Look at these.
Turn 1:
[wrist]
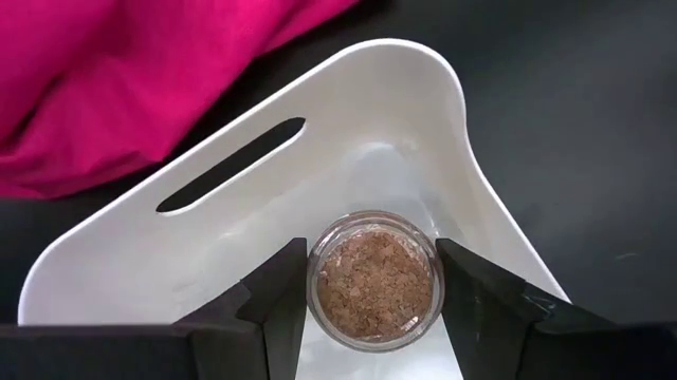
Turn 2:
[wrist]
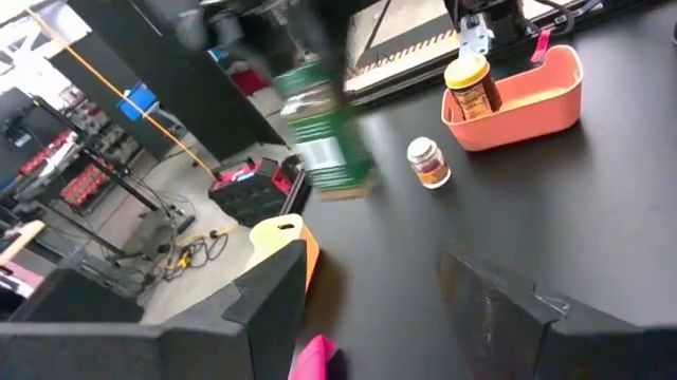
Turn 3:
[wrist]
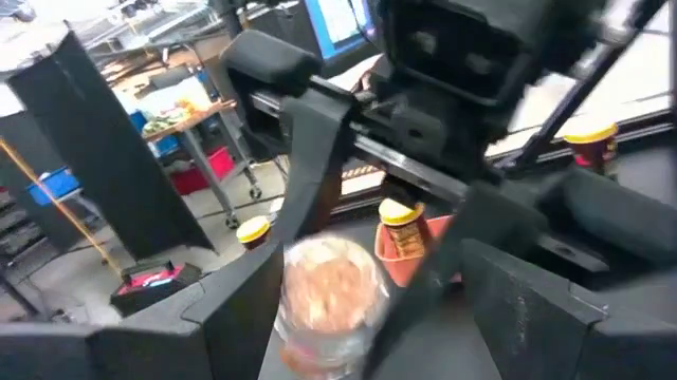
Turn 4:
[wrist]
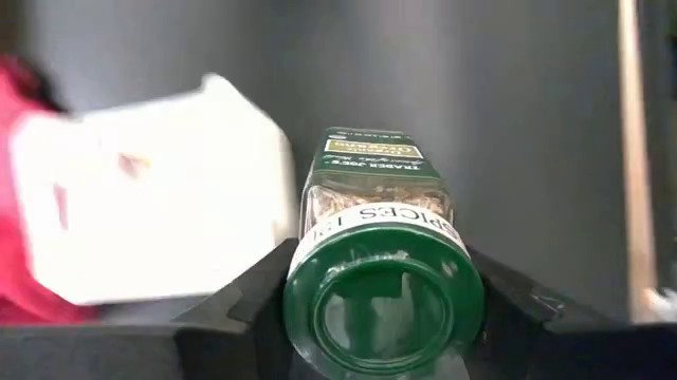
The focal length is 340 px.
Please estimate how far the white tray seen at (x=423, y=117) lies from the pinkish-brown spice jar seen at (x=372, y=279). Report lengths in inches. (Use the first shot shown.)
2.4 inches
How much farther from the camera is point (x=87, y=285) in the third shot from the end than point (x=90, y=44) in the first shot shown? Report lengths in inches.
77.8 inches
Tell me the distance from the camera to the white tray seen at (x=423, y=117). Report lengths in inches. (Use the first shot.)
4.8 inches
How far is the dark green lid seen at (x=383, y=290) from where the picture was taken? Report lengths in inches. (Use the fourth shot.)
2.8 inches
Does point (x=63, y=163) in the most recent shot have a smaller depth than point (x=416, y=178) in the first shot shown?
no
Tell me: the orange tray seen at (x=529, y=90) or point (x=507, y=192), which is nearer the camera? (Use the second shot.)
point (x=507, y=192)
